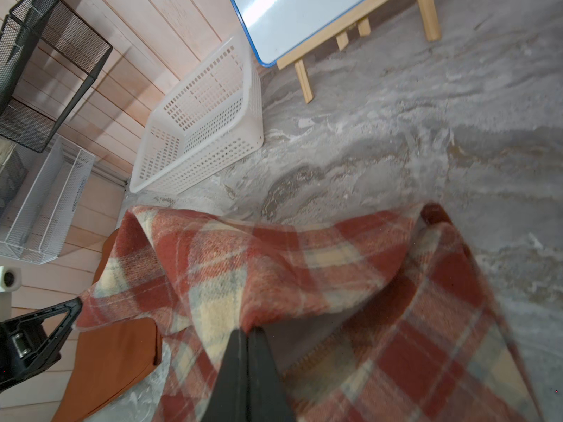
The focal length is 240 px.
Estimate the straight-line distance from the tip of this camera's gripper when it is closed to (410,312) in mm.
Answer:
173

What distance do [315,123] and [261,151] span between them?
11.7 centimetres

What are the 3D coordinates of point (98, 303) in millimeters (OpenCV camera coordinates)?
(-223, 105, 262)

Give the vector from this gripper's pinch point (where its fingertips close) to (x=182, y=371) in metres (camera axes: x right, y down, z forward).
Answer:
(-0.133, 0.168, 0.234)

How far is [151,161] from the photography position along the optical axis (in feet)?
1.83

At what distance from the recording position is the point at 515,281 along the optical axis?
9.04 inches

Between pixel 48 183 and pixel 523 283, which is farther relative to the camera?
pixel 48 183

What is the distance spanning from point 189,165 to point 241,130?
0.434 ft

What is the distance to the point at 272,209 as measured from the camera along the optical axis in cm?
40.6

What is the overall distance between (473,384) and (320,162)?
28.3cm

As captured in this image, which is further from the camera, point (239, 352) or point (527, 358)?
point (527, 358)

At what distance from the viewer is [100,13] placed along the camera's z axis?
44.0 cm

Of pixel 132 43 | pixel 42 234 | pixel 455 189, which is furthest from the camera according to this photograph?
pixel 42 234

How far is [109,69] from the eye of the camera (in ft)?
1.73

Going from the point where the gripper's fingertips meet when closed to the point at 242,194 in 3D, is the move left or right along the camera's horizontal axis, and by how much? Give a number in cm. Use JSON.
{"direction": "left", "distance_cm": 6.9}

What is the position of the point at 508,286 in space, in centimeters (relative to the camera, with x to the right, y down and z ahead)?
(19.1, 6.0, 23.1)

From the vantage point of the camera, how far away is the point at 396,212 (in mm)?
277

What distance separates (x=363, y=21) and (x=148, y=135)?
20.39 inches

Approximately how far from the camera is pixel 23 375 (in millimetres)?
243

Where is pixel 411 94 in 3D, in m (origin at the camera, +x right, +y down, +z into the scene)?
(0.174, -0.149, 0.346)

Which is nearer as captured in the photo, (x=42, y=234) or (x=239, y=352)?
(x=239, y=352)

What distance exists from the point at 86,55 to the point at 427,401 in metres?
0.79

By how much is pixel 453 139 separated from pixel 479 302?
0.553 feet

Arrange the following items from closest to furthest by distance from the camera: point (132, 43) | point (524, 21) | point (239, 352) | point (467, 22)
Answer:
point (239, 352)
point (524, 21)
point (467, 22)
point (132, 43)

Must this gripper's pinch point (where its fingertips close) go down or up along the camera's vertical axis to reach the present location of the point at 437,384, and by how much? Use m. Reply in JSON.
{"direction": "down", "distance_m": 0.073}

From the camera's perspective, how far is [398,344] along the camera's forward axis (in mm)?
207

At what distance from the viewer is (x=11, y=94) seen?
0.48 metres
